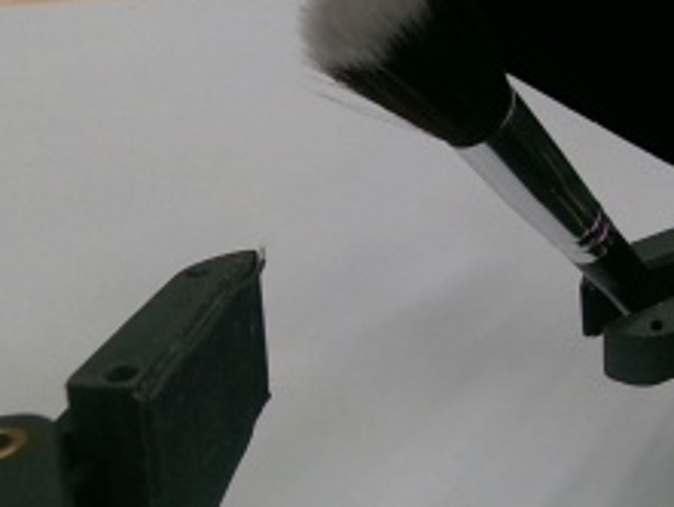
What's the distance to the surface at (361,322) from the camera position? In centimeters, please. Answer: approx. 27.8 centimeters
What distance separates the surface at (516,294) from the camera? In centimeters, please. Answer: approx. 31.2 centimeters
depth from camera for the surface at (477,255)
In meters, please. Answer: approx. 0.331 meters
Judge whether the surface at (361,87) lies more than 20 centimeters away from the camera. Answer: no
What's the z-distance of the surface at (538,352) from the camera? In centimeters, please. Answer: approx. 28.4 centimeters
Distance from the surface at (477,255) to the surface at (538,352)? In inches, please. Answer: approx. 2.6 inches
